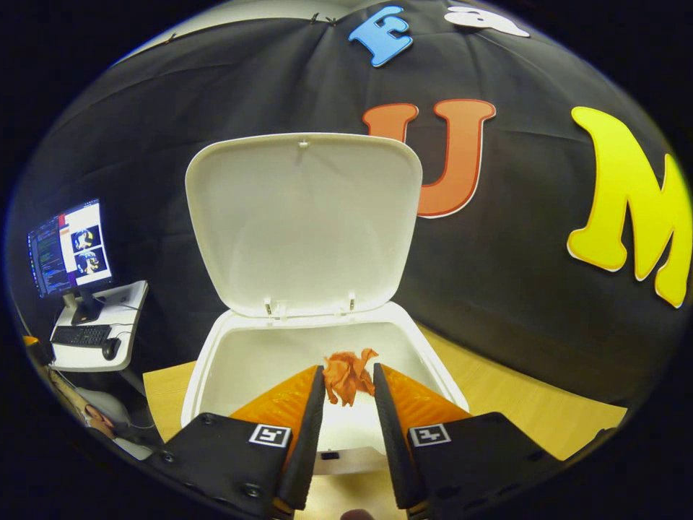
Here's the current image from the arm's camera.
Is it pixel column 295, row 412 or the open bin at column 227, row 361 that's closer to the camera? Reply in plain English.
Closer: pixel column 295, row 412
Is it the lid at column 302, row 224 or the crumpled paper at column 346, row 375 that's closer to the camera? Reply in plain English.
Closer: the crumpled paper
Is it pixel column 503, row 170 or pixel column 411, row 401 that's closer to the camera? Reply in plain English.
Closer: pixel column 411, row 401
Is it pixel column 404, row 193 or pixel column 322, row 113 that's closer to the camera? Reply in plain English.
Closer: pixel column 404, row 193
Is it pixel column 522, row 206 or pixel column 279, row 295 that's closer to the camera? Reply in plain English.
Closer: pixel column 279, row 295
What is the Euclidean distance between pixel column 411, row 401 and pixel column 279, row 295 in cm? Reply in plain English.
About 17.0 centimeters apart.
